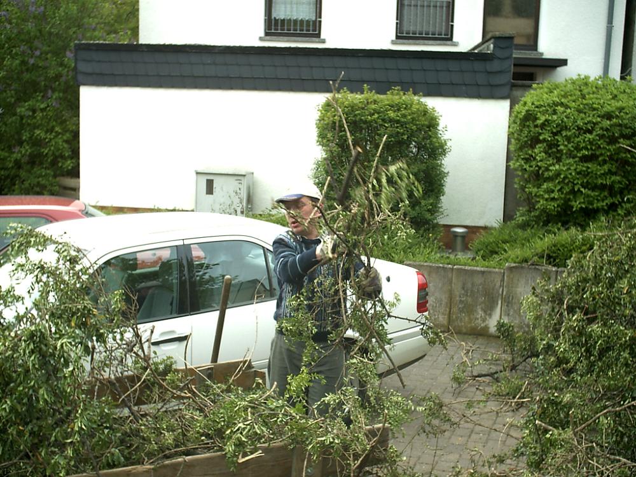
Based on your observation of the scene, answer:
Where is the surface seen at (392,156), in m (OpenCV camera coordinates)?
(0.96, -1.06, 10.36)

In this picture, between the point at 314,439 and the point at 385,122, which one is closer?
the point at 314,439

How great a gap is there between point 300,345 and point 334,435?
1194mm

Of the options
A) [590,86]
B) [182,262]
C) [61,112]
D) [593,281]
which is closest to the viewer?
[593,281]

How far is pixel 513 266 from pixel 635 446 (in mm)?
5371

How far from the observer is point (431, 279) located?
920cm

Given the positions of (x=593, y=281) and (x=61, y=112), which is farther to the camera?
(x=61, y=112)

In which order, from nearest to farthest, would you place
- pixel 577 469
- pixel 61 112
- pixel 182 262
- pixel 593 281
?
pixel 577 469 → pixel 593 281 → pixel 182 262 → pixel 61 112

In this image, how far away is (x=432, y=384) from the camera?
7410mm

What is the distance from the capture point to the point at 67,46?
1447 cm

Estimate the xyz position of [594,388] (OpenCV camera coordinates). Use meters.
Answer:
(1.29, 0.70, 3.75)

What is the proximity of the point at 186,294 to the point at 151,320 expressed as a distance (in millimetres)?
318

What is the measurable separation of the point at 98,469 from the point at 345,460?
3.54 feet

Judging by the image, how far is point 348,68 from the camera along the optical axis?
11789 millimetres

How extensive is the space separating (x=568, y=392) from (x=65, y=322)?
2.34 meters

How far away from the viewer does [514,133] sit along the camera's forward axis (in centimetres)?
1012

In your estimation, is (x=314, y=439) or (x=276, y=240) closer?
(x=314, y=439)

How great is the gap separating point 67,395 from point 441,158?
8.08 m

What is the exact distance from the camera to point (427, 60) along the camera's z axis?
38.1 feet

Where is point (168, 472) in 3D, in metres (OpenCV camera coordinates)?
(-0.66, 1.03, 3.53)

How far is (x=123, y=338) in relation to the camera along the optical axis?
3900mm

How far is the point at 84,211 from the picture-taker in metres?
7.86

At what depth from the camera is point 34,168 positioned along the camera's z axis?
45.8ft
